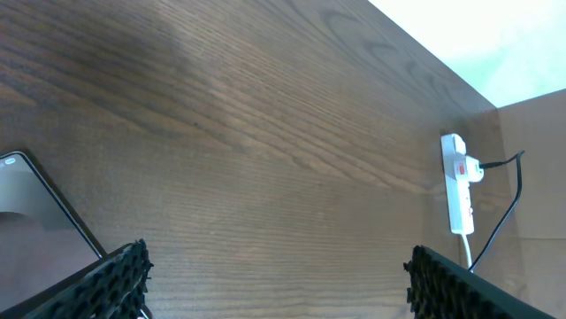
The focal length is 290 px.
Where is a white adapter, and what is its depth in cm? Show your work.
Location: (462, 171)
Endpoints: (459, 135), (470, 233)
Apparent span = √((470 - 459)² + (233 - 135)²) = 99 px
True span ≈ 20.4 cm
Depth = focal length × true span / apparent span = 290 × 20.4 / 99 = 59.8 cm
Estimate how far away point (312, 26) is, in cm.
42.2
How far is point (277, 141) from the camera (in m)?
0.342
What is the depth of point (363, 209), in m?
0.419
